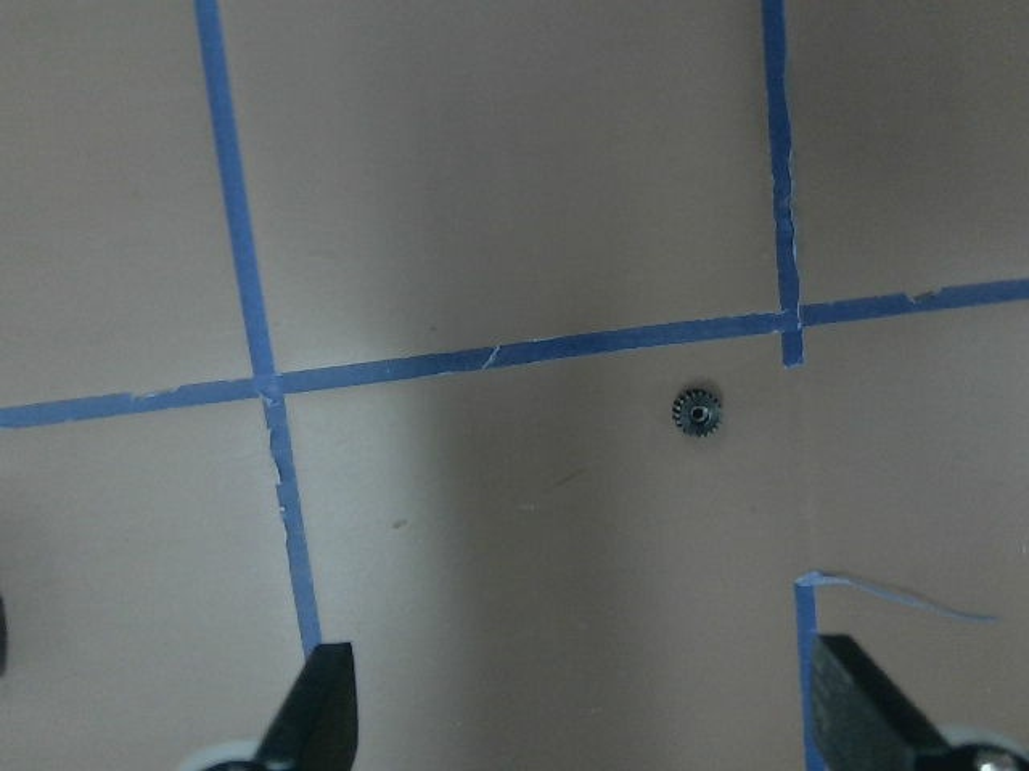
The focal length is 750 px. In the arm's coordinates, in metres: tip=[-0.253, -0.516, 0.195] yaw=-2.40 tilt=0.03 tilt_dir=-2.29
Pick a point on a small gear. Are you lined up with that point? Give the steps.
Small gear: at (698, 408)
Going straight down, the gripper lands at: (537, 464)
Offset right in the image ≈ 0.075 m
Offset up in the image ≈ 0.026 m
Image right, in the arm's axes = (cos(yaw), sin(yaw)) = (cos(-2.40), sin(-2.40)) = (-0.737, -0.675)
Image up, in the arm's axes = (-sin(yaw), cos(yaw)) = (0.675, -0.737)
Move = offset right × image right + offset up × image up = 0.075 × (-0.737, -0.675) + 0.026 × (0.675, -0.737) = (-0.038, -0.070) m
Target = tip + move = (-0.253, -0.516) + (-0.038, -0.070) = (-0.291, -0.586) m
Length of the move = √((-0.038)² + (-0.070)²) = 0.080 m
Lined up (within 0.02 m)? 0.080 ≥ 0.02, so no
